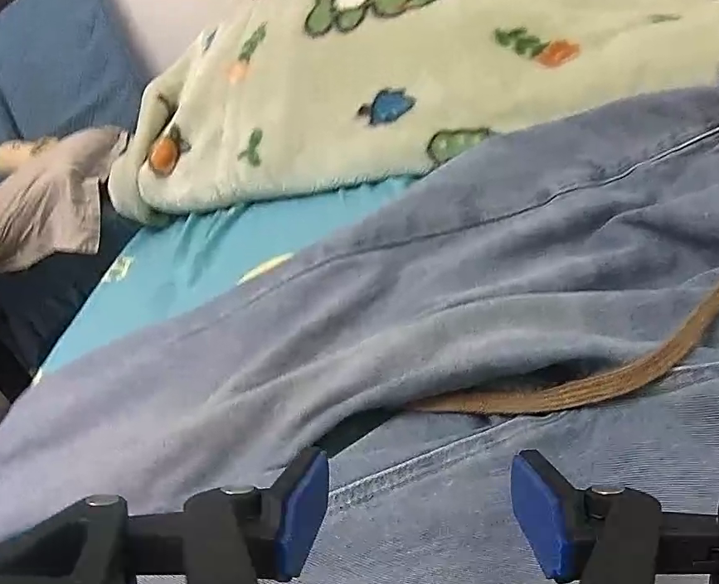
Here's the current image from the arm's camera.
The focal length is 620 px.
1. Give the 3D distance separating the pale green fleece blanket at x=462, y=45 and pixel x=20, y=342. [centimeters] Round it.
100 centimeters
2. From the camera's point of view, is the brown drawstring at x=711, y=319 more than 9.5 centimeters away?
Yep
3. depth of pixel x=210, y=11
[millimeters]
1123 millimeters
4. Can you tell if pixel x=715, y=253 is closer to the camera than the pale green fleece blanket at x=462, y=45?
Yep
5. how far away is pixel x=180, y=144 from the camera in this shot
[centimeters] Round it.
68 centimeters
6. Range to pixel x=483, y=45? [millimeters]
531 millimeters
